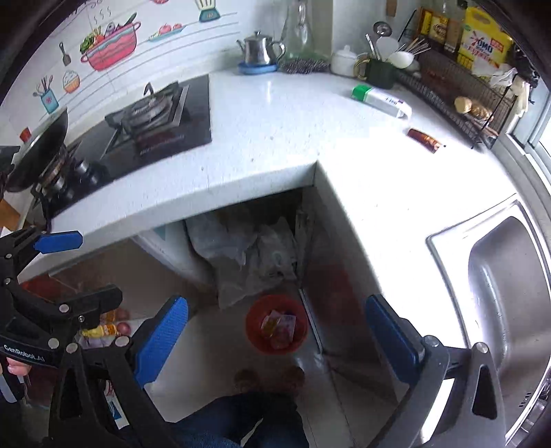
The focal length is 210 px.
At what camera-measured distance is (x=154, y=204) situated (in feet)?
0.801

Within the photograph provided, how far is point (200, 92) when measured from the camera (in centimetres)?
39.1

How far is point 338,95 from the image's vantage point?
1.186 feet

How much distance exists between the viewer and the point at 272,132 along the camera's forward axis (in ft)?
0.963

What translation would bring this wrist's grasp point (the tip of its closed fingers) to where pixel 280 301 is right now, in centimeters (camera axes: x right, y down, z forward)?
(1.0, 21.7, 65.9)

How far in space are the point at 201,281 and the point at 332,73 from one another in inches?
30.44

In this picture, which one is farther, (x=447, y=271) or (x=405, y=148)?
(x=405, y=148)

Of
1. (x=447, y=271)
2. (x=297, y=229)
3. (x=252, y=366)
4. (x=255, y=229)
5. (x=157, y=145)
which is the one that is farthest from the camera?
(x=252, y=366)

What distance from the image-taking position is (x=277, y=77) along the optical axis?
0.424 m

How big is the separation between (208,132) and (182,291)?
55.8cm

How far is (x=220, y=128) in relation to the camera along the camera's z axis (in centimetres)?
30.9

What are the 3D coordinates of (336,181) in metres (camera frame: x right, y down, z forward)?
(0.071, -0.067, 0.239)

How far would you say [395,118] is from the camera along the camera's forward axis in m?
0.319

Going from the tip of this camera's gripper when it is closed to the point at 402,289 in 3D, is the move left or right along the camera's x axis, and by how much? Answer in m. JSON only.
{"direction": "right", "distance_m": 0.119}

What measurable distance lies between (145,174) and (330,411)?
1.059 m

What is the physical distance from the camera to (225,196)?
273 millimetres

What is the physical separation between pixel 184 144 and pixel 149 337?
12.19 inches

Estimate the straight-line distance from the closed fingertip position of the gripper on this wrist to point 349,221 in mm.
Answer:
123

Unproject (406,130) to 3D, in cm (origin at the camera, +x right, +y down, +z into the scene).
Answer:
(24.2, -20.0, 29.9)

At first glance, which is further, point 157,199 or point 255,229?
point 255,229

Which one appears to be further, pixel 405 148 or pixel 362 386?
pixel 362 386

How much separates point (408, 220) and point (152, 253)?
18.52 inches

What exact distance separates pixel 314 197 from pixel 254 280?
0.607 m

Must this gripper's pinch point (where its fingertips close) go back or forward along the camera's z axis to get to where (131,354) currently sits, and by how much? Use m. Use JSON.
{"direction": "back", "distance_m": 0.074}

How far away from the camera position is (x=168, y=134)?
30.9 cm

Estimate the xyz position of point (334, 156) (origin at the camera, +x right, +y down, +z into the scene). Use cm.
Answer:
(7.6, -10.9, 26.1)

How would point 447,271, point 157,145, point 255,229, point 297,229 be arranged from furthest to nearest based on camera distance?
point 255,229 > point 297,229 > point 157,145 > point 447,271
